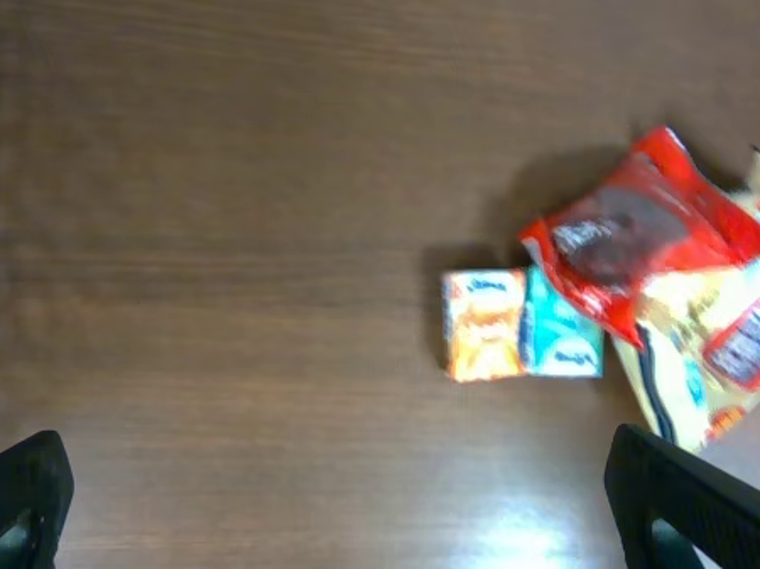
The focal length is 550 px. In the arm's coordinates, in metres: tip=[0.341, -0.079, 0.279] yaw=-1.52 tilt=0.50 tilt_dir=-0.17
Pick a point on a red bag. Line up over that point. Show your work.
Red bag: at (657, 223)
Where the gripper would land: (290, 326)
Offset right in the image: about 0.236 m
Offset up in the image: about 0.072 m
Image right, in the arm's axes = (cos(yaw), sin(yaw)) = (cos(-1.52), sin(-1.52)) = (0.051, -0.999)
Image up, in the arm's axes = (-sin(yaw), cos(yaw)) = (0.999, 0.051)
Move = offset right * image right + offset up * image up = 0.236 * (0.051, -0.999) + 0.072 * (0.999, 0.051) = (0.084, -0.232) m
New position = tip + move = (0.341, -0.079) + (0.084, -0.232) = (0.425, -0.311) m
Distance to move = sqrt(0.084^2 + (-0.232)^2) = 0.247 m
Lined up before the move (within 0.02 m)? 0.247 >= 0.02, so no
